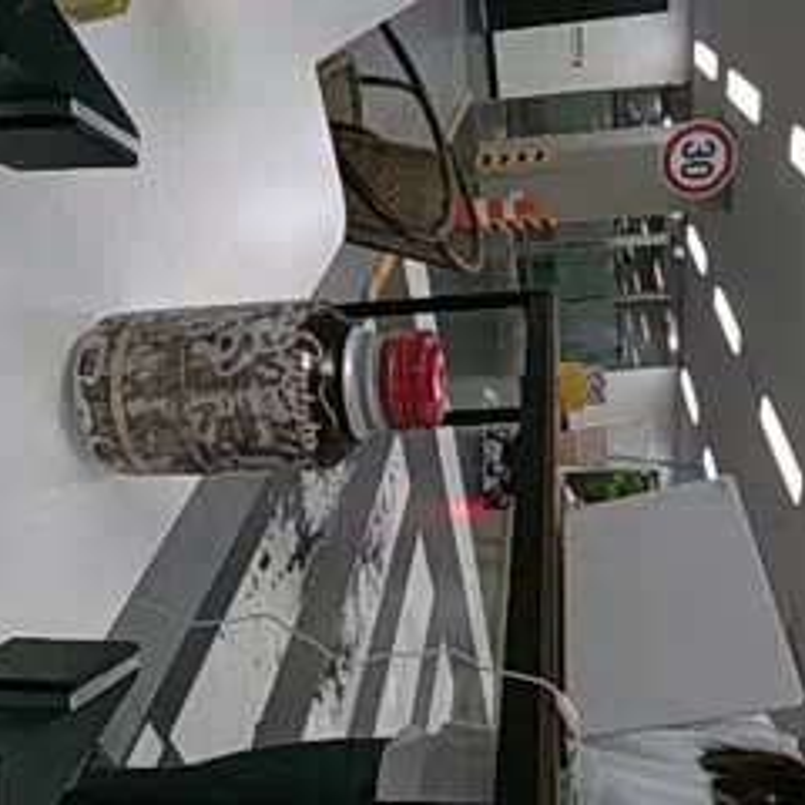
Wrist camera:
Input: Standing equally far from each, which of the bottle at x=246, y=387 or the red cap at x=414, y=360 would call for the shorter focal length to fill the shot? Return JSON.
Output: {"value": "the bottle"}
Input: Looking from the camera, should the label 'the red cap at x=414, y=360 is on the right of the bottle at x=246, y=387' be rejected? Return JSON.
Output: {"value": "no"}
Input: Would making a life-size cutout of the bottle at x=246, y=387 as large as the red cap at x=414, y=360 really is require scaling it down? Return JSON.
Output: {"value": "yes"}
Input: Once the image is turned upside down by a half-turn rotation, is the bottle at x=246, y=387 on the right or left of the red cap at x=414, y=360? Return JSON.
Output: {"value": "right"}
